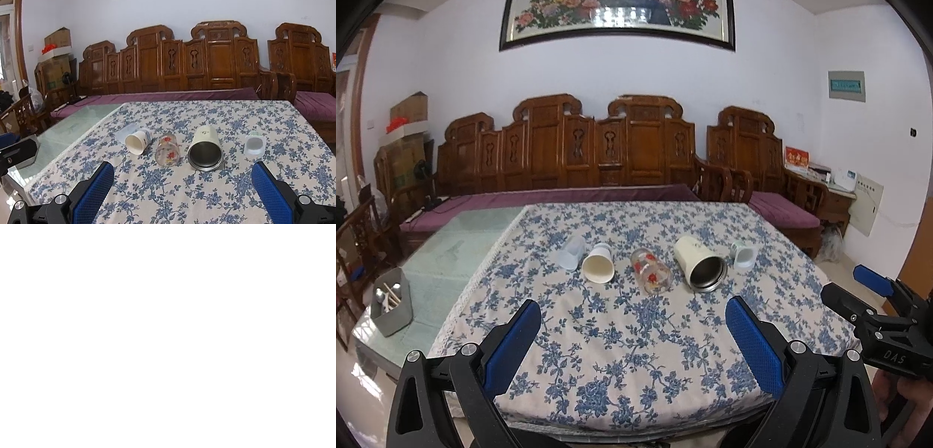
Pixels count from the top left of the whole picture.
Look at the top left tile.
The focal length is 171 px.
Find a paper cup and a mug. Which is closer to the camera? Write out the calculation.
Paper cup: pixel (137, 142), depth ≈ 52.0 cm
Mug: pixel (205, 151), depth ≈ 45.6 cm
Depths: 45.6 < 52.0
Answer: mug
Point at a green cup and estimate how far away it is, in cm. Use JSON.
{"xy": [255, 145], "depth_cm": 45.4}
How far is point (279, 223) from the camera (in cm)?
6.5
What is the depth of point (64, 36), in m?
1.724
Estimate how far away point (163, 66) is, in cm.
161.5
